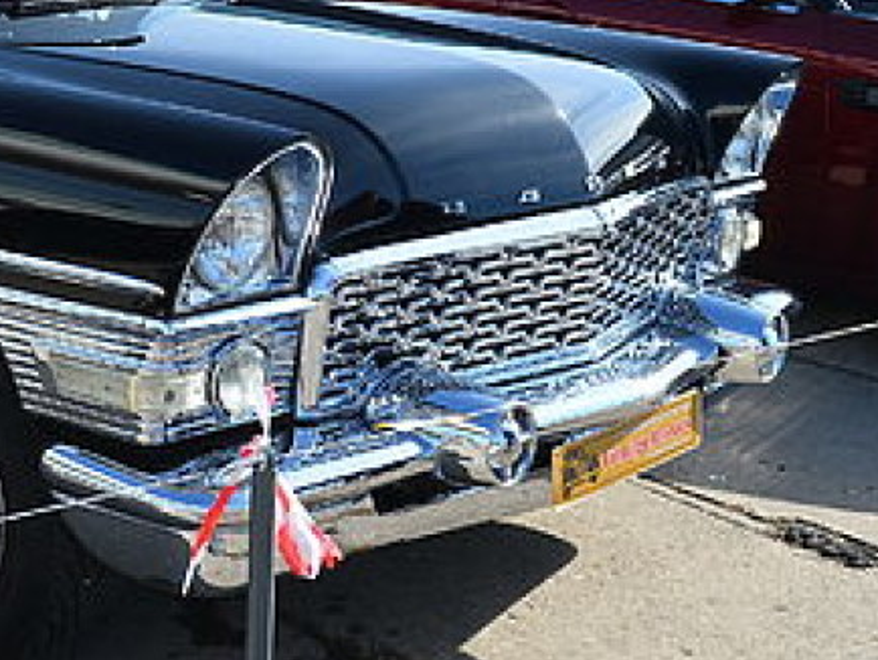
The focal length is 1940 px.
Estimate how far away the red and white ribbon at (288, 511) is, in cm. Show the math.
Edges: (267, 394), (184, 596)
Actual span ≈ 34.8 cm
Span in pixels = sqrt((267 - 184)^2 + (596 - 394)^2) = 218 px
Depth = focal length * actual span / span in pixels = 1940 * 34.8 / 218 = 309.7 cm
